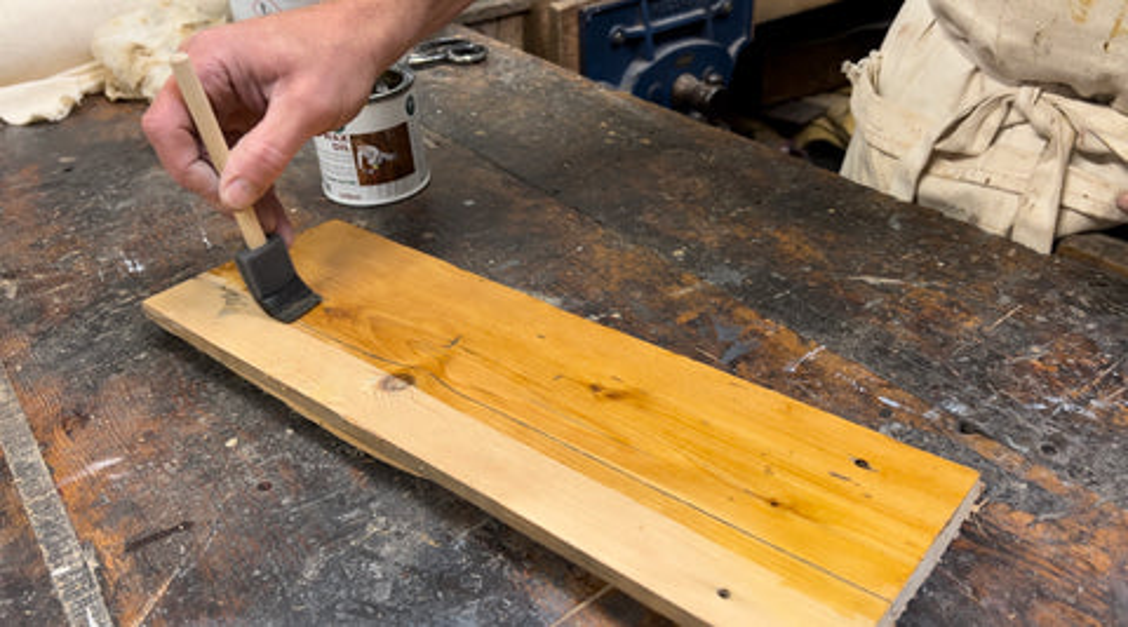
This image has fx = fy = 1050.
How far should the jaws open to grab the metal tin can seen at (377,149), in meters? 0.083 meters, roughly.
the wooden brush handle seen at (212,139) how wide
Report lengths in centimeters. roughly 1.0 centimeters
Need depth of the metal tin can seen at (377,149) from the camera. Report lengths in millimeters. 750 millimeters, roughly.
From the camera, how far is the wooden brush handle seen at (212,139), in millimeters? Somewhere near 588 millimeters.
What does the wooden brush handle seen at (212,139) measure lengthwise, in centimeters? It comes to about 11.5 centimeters.
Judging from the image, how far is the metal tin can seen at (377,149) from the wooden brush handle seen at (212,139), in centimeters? Somewhere around 17.5 centimeters.
